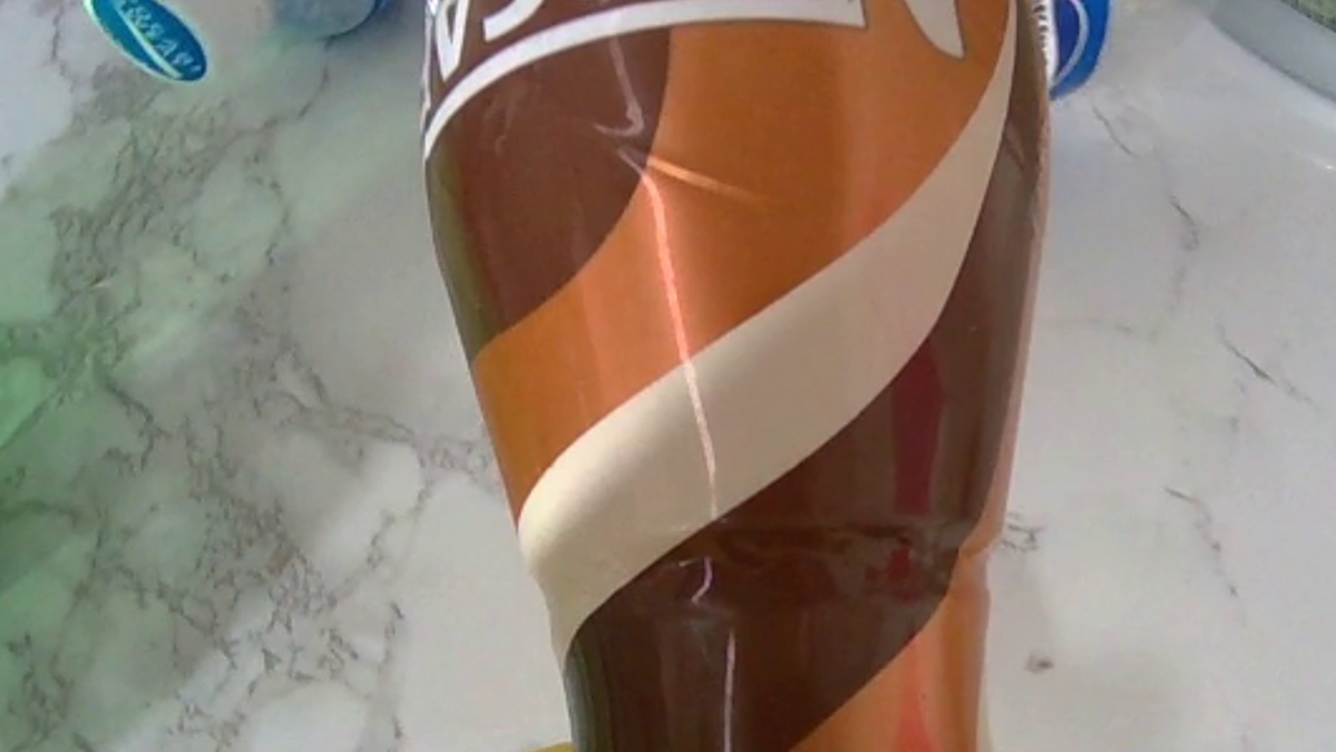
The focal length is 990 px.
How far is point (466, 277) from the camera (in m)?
0.071
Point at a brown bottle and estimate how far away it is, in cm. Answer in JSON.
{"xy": [733, 86], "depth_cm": 6.2}
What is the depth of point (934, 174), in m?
0.066
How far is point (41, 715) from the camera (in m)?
0.169
